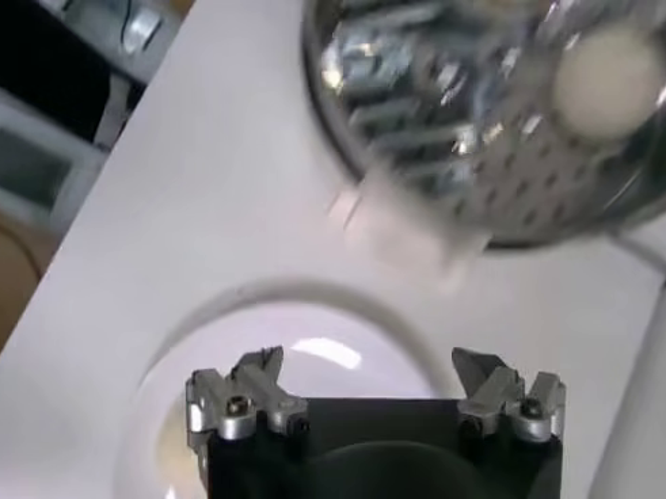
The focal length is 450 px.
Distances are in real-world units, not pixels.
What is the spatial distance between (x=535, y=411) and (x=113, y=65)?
1.027 m

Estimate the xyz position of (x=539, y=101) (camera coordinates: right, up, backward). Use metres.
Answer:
(0.157, 0.112, -0.336)

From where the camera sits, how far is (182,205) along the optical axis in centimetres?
45.8

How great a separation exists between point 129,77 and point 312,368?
81.5 centimetres

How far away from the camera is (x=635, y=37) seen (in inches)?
11.65

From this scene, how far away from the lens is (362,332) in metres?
0.435

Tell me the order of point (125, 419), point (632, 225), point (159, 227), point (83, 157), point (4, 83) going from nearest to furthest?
point (632, 225) < point (125, 419) < point (159, 227) < point (4, 83) < point (83, 157)

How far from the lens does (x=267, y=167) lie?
0.469 m

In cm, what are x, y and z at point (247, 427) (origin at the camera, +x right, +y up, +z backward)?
(-2.8, -5.8, -14.5)

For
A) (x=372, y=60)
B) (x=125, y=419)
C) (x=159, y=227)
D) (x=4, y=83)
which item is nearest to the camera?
(x=372, y=60)

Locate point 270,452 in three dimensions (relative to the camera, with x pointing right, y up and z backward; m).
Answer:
(-0.019, -0.063, -0.140)

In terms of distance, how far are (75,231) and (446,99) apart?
0.368m

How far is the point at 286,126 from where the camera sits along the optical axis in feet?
1.560

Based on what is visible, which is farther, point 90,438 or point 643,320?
point 643,320

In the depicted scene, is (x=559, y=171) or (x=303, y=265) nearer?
(x=559, y=171)

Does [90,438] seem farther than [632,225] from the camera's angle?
Yes

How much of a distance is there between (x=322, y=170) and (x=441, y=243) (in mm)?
227

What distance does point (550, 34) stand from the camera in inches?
13.31

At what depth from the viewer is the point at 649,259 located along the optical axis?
483 mm

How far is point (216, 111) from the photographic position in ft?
1.548

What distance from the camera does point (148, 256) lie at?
0.450 meters

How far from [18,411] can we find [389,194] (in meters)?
0.406

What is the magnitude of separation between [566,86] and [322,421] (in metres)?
0.297
